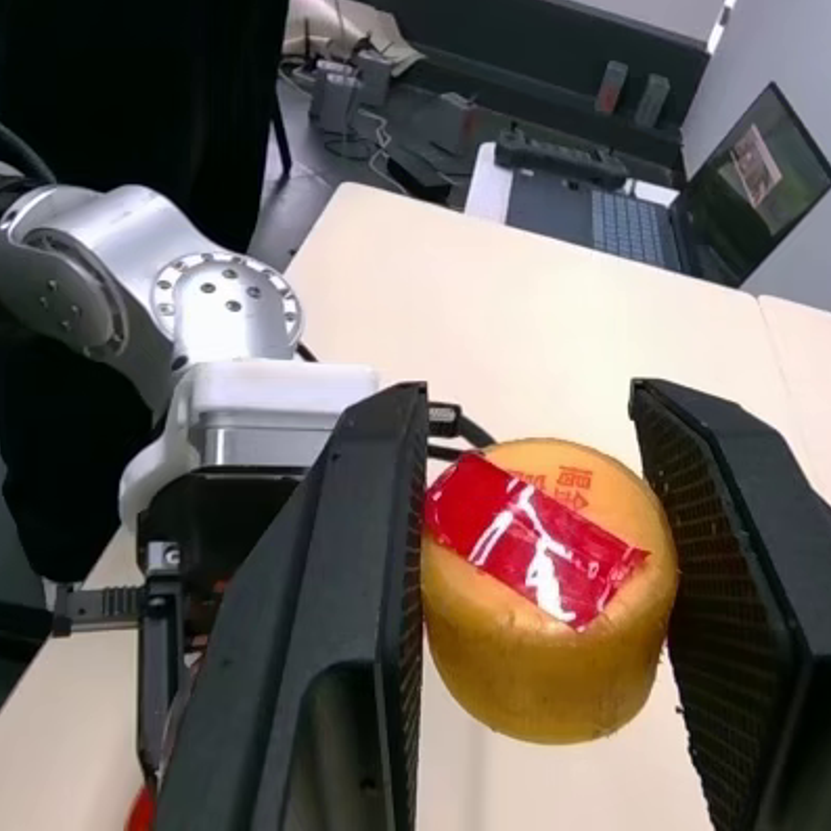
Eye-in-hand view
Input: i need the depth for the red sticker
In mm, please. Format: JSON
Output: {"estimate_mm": 80}
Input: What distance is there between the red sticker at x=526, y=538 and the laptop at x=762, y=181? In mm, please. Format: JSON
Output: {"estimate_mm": 997}
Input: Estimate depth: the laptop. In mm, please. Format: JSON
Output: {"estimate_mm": 986}
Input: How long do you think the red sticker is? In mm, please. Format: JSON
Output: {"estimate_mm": 21}
